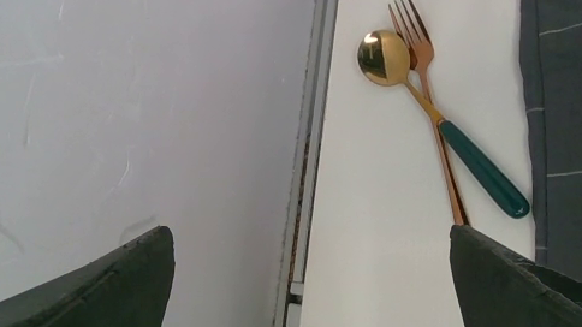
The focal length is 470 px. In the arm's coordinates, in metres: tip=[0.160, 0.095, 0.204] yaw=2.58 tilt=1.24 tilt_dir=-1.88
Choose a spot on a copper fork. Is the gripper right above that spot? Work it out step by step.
Copper fork: pixel (414, 33)
Where the gripper would land: (492, 273)
Gap right in the image ≈ -0.040 m
Gap up in the image ≈ 0.191 m
Image right, in the arm's axes = (cos(yaw), sin(yaw)) = (cos(2.58), sin(2.58)) = (-0.846, 0.533)
Image up, in the arm's axes = (-sin(yaw), cos(yaw)) = (-0.533, -0.846)
Move = gap right * image right + gap up * image up = -0.040 * (-0.846, 0.533) + 0.191 * (-0.533, -0.846) = (-0.068, -0.183) m
Goal = tip + move = (0.160, 0.095) + (-0.068, -0.183) = (0.092, -0.088) m
Distance to move = sqrt((-0.068)^2 + (-0.183)^2) = 0.195 m
Lined up (within 0.02 m)? 0.195 >= 0.02, so no
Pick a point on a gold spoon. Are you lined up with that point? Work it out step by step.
Gold spoon: pixel (381, 54)
Where the gripper would land: (492, 273)
Gap right in the image ≈ -0.059 m
Gap up in the image ≈ 0.169 m
Image right, in the arm's axes = (cos(yaw), sin(yaw)) = (cos(2.58), sin(2.58)) = (-0.846, 0.533)
Image up, in the arm's axes = (-sin(yaw), cos(yaw)) = (-0.533, -0.846)
Move = gap right * image right + gap up * image up = -0.059 * (-0.846, 0.533) + 0.169 * (-0.533, -0.846) = (-0.040, -0.174) m
Goal = tip + move = (0.160, 0.095) + (-0.040, -0.174) = (0.120, -0.079) m
Distance to move = sqrt((-0.040)^2 + (-0.174)^2) = 0.179 m
Lined up (within 0.02 m)? 0.179 >= 0.02, so no
